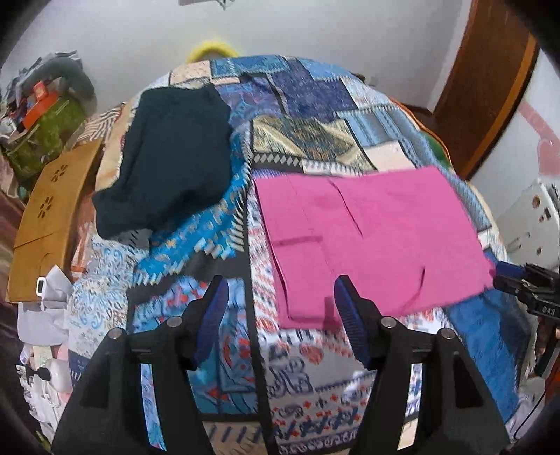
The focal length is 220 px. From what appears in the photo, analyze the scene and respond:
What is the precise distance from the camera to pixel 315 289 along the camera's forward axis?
6.36 inches

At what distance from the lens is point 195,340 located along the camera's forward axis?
68mm

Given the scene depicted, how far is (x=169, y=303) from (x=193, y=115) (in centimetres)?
32.3

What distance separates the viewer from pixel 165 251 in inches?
9.61

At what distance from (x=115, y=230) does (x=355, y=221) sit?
0.338 meters

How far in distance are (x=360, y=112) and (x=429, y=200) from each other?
1.046ft

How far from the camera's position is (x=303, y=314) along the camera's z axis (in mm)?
147

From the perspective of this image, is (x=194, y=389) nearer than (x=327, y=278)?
Yes

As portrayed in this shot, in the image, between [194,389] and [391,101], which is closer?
[194,389]

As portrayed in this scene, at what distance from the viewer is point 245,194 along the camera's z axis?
0.864ft

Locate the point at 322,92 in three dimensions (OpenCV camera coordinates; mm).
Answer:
(115, -369, 513)

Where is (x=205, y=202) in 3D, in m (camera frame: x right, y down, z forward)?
(-0.098, -0.029, 0.265)

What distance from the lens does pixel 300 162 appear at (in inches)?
12.96

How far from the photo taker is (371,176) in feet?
1.082

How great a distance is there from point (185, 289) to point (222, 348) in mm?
58

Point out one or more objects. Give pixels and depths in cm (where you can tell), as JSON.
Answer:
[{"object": "patchwork bedspread", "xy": [315, 116]}, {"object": "pink pants", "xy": [371, 245], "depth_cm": 20.8}, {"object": "dark teal garment", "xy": [172, 158], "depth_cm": 28.8}]

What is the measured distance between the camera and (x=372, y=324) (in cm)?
7.5

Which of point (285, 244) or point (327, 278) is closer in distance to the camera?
point (327, 278)
